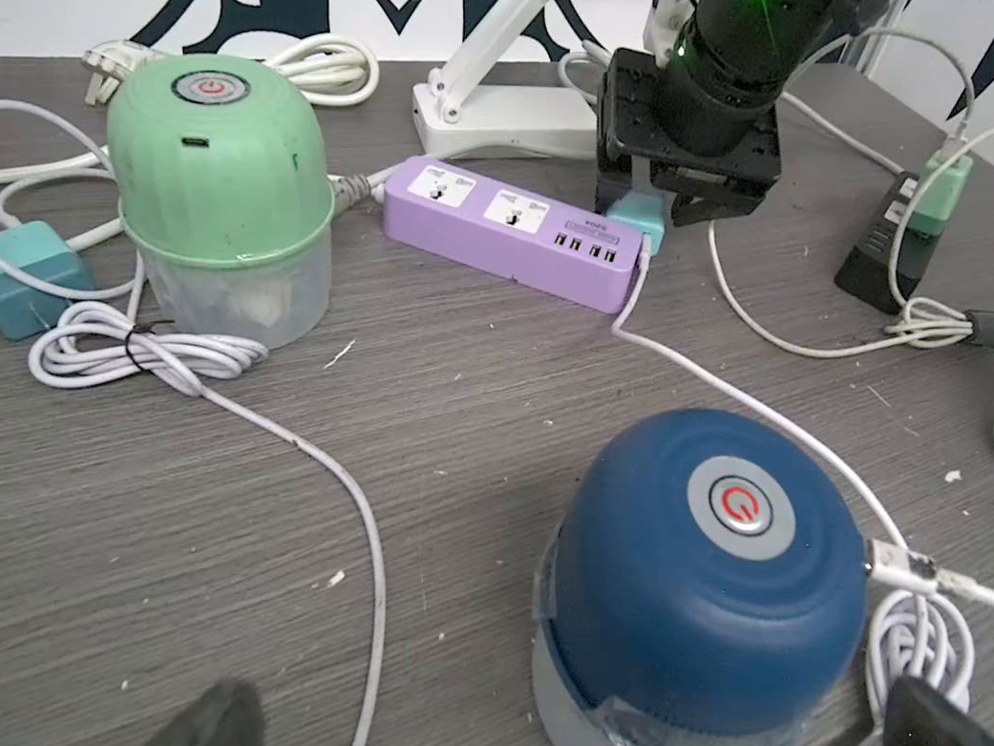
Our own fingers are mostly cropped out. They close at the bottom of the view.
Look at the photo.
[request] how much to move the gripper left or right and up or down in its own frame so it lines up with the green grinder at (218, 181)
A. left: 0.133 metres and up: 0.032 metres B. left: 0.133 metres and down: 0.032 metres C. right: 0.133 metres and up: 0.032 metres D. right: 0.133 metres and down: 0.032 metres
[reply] A. left: 0.133 metres and up: 0.032 metres
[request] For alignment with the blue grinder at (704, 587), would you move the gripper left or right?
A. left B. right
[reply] B. right
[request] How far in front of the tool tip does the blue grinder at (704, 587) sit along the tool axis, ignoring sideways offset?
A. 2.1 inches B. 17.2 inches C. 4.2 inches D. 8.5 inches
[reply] A. 2.1 inches
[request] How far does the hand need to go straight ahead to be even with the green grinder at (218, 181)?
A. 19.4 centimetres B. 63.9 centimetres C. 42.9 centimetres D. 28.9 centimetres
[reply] A. 19.4 centimetres
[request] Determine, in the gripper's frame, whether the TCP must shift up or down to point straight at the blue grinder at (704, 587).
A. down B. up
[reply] A. down
